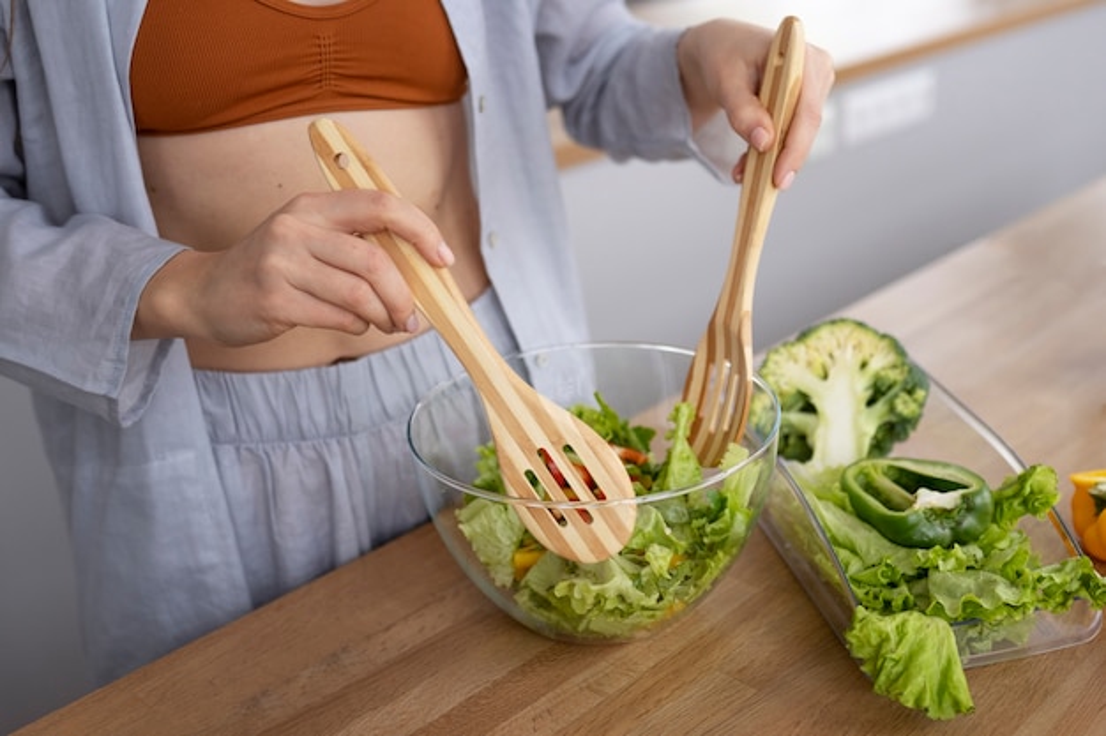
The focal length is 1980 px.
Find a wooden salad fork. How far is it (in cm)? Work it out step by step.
Location: (734, 302)
Edges: (705, 465), (790, 16)
Apparent span = √((790 − 705)² + (465 − 16)²) = 457 px
Real span ≈ 27.9 cm
Depth = focal length × real span / apparent span = 1980 × 27.9 / 457 = 120.9 cm
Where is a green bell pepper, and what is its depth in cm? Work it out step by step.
Location: (919, 500)
Edges: (841, 484), (992, 516)
Apparent span = √((992 − 841)² + (516 − 484)²) = 154 px
Real span ≈ 9.1 cm
Depth = focal length × real span / apparent span = 1980 × 9.1 / 154 = 117.0 cm
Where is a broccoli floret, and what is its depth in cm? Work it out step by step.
Location: (841, 394)
Edges: (753, 405), (928, 383)
Apparent span = √((928 − 753)² + (405 − 383)²) = 176 px
Real span ≈ 11.7 cm
Depth = focal length × real span / apparent span = 1980 × 11.7 / 176 = 131.6 cm
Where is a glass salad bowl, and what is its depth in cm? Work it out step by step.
Location: (663, 519)
Edges: (416, 459), (748, 533)
Apparent span = √((748 − 416)² + (533 − 459)²) = 340 px
Real span ≈ 19.7 cm
Depth = focal length × real span / apparent span = 1980 × 19.7 / 340 = 114.7 cm
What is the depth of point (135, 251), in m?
1.177
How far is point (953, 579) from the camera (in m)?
1.119
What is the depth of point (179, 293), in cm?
113.8
